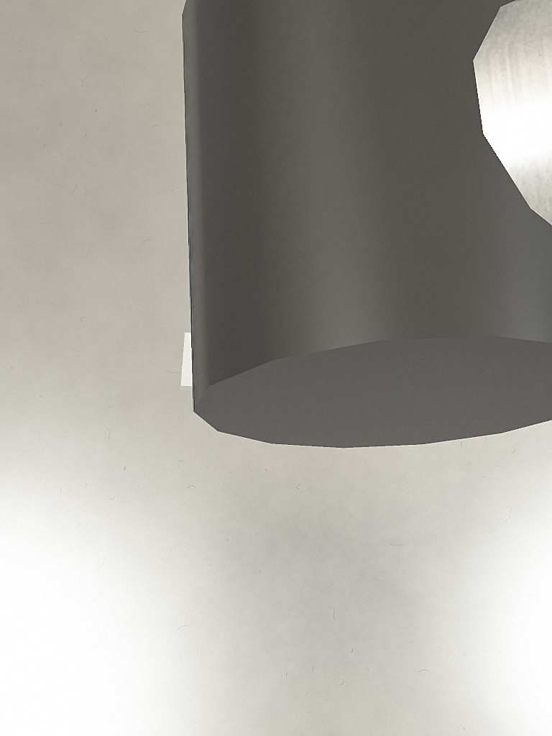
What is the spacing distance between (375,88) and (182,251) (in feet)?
2.017

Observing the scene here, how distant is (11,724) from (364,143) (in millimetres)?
624

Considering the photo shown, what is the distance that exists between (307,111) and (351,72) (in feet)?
0.042

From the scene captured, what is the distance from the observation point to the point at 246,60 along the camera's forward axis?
263mm

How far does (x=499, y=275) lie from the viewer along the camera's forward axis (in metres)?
0.234

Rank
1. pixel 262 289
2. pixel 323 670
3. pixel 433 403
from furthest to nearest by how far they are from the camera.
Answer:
pixel 323 670 > pixel 433 403 > pixel 262 289

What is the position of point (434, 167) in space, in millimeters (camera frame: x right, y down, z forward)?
(35, -44, 240)

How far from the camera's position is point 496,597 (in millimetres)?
778

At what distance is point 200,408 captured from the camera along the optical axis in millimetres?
275

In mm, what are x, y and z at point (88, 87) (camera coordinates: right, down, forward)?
(-153, -229, 893)

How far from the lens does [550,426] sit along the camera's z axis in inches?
32.01

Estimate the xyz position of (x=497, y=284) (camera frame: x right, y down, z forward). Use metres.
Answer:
(0.047, -0.018, 0.234)

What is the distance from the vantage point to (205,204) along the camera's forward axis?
0.878ft

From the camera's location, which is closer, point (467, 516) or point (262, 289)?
point (262, 289)

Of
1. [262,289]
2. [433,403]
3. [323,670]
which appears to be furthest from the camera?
[323,670]

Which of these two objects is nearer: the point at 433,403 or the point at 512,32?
the point at 512,32

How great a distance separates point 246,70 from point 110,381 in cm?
57.8

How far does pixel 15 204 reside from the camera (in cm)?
86.3

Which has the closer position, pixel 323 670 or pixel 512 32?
pixel 512 32

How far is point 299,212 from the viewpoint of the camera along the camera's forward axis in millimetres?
244

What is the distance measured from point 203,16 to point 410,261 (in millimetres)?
95

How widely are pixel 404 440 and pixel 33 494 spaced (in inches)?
20.73

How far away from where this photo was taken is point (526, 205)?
244 millimetres
